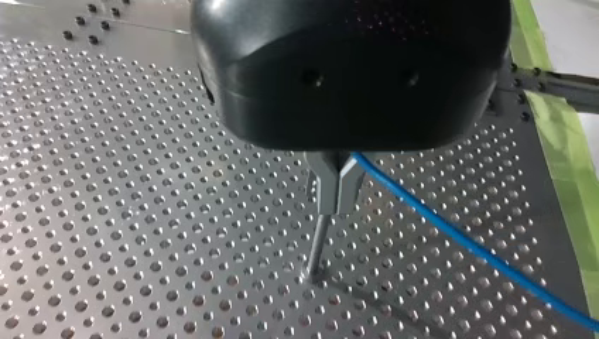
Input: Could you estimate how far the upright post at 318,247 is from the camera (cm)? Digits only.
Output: 31.0
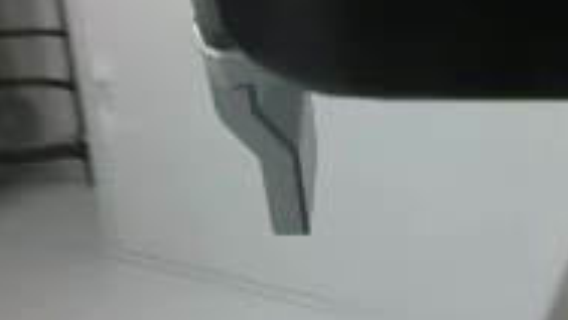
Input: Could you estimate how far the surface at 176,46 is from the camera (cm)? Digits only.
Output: 157.0
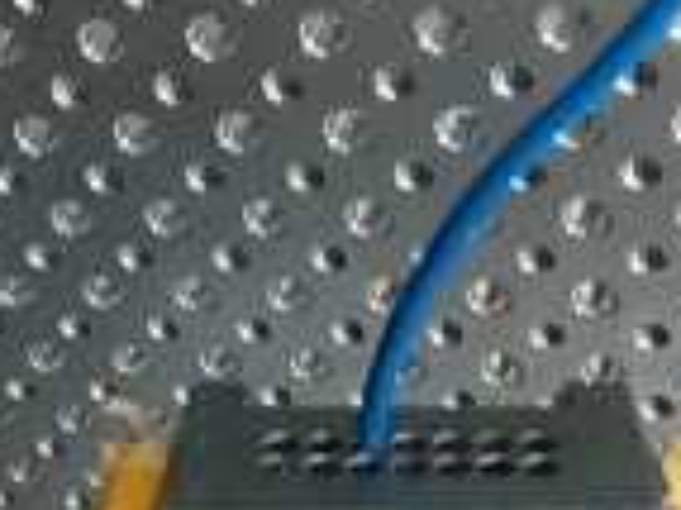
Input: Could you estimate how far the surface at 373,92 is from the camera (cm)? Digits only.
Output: 24.7
